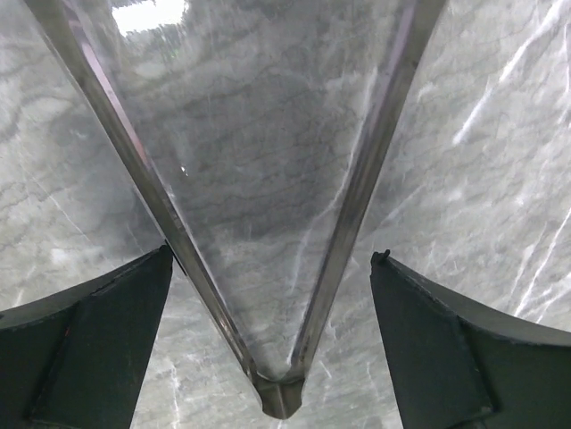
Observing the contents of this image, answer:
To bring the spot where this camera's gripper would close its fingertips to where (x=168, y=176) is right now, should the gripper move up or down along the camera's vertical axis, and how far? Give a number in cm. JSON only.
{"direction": "up", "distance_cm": 3.4}

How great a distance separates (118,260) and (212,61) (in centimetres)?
9.5

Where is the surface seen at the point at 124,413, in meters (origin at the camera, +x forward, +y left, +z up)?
(0.108, 0.050, -0.061)

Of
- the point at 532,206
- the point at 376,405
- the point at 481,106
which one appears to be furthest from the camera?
the point at 376,405

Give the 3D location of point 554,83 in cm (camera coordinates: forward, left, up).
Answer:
(14.3, -11.2, 5.5)

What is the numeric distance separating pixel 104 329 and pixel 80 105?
7.8 cm

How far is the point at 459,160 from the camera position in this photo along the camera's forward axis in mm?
155

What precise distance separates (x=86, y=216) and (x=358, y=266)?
0.13 m

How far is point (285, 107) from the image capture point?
13.3 cm

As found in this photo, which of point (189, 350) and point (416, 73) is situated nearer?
point (416, 73)

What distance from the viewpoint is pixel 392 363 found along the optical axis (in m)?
0.12

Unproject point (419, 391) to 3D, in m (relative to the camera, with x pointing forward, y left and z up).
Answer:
(0.095, -0.037, -0.048)

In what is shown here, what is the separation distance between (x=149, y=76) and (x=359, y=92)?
7.7 centimetres

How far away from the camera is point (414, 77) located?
0.438 feet

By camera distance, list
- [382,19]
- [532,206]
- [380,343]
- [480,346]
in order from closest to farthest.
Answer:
[480,346]
[382,19]
[532,206]
[380,343]

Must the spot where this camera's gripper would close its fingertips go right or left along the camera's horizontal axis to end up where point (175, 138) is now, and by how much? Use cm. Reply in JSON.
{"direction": "left", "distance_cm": 3.6}

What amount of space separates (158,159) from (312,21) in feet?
0.25

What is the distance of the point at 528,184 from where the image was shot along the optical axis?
0.17 meters

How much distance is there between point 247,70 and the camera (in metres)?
0.12

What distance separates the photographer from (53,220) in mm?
142

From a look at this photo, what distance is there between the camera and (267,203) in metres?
0.15

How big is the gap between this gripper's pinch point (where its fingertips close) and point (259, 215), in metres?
0.02

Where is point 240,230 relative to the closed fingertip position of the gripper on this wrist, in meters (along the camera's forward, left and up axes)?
(0.007, 0.014, 0.012)

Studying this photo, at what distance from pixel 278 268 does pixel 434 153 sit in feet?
0.29

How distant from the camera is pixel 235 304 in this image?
0.18 m

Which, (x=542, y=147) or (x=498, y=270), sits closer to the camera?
(x=542, y=147)
